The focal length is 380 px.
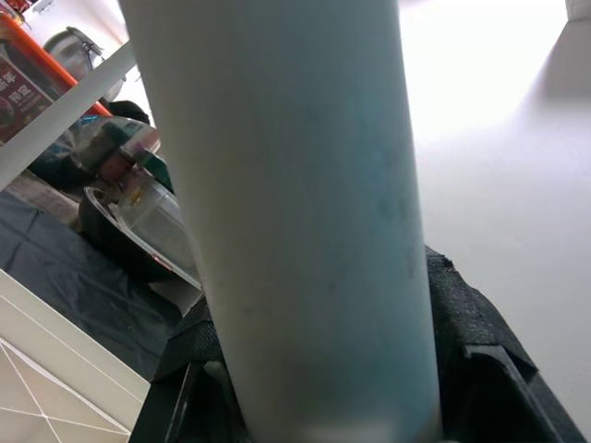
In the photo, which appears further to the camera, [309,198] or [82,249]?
[82,249]

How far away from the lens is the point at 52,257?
71.1 cm

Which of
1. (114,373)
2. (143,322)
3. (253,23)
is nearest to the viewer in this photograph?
(253,23)

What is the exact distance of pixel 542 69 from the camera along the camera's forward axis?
0.869 m

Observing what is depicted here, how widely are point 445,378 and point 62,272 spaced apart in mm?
784

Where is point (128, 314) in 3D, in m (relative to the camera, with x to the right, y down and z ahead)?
(-0.352, 0.193, 0.775)

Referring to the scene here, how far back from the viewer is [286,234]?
2.11 inches

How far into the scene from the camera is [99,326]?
0.638 meters

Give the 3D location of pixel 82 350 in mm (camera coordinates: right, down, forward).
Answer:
(-280, 168, 485)

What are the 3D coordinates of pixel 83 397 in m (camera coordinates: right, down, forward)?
(-0.250, 0.205, 0.434)

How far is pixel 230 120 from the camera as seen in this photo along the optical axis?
5.1 cm

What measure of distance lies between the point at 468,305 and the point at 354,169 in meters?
0.034

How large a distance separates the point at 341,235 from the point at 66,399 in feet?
1.537

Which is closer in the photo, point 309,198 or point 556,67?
point 309,198

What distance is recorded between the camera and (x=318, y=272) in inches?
2.10

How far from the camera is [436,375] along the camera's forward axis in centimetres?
6.1

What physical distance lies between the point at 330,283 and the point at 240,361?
0.019 m

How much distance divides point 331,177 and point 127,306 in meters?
0.855

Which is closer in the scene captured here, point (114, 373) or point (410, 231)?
point (410, 231)

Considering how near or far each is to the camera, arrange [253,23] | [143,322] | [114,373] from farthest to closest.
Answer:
1. [143,322]
2. [114,373]
3. [253,23]

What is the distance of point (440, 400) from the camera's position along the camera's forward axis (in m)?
0.063

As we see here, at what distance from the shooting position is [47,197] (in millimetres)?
1102

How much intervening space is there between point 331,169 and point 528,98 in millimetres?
974
